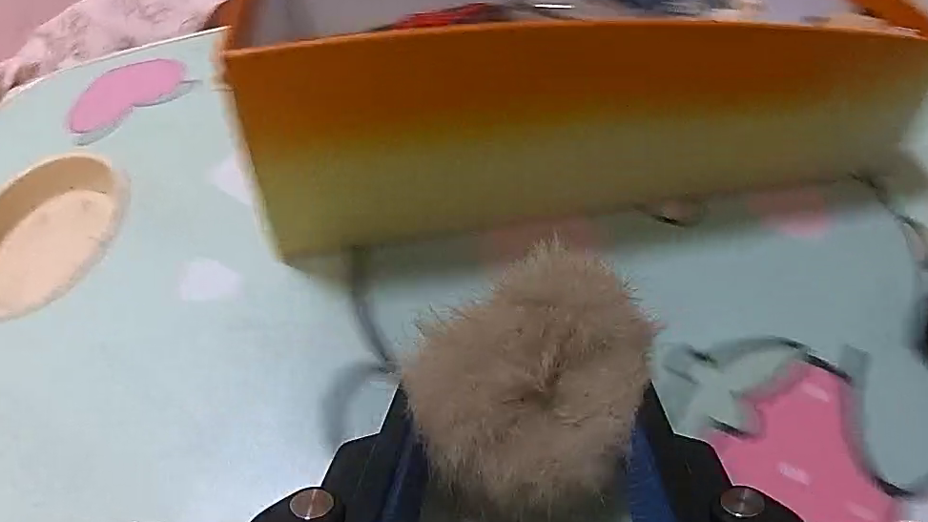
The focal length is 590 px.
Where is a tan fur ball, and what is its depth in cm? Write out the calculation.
Location: (525, 386)
Opposite edges: (479, 302), (604, 489)
Apparent size = √((604 - 479)² + (489 - 302)²) = 225 px
Physical size ≈ 4.4 cm
Depth = focal length · physical size / apparent size = 590 · 4.4 / 225 = 11.5 cm
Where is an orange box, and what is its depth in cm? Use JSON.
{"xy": [372, 135], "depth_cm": 13.1}
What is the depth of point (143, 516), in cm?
10.1
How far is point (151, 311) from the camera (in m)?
0.14
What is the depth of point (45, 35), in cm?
42.0
